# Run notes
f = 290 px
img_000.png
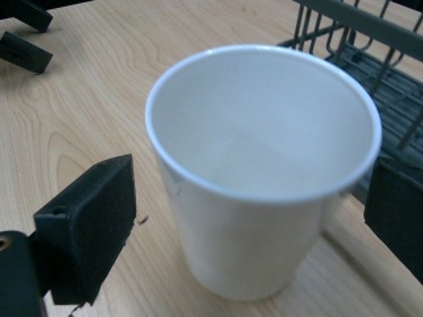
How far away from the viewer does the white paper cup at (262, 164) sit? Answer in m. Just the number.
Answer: 0.142
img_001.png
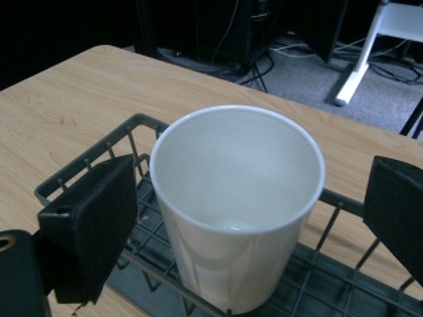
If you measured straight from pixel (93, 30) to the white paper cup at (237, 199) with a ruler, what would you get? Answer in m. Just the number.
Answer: 1.318
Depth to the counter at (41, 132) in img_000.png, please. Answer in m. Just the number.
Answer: 0.232
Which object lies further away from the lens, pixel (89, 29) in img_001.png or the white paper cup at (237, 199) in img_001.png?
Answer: pixel (89, 29) in img_001.png
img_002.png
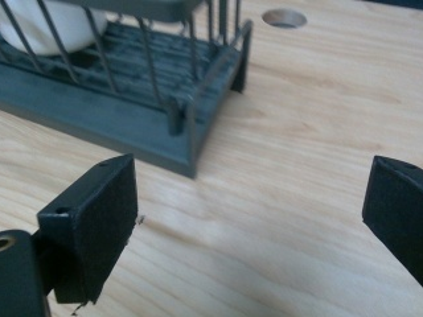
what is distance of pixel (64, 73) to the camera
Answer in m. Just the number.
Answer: 0.209
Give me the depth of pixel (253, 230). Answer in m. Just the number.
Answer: 0.156
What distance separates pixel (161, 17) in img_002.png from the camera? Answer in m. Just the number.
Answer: 0.111
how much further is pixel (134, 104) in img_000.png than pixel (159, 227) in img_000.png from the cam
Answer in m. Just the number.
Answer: 0.080
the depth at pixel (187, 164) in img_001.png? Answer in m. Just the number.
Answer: 0.153
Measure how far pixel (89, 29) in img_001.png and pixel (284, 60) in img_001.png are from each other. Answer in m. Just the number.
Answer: 1.134
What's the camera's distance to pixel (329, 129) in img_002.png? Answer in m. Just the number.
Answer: 0.203
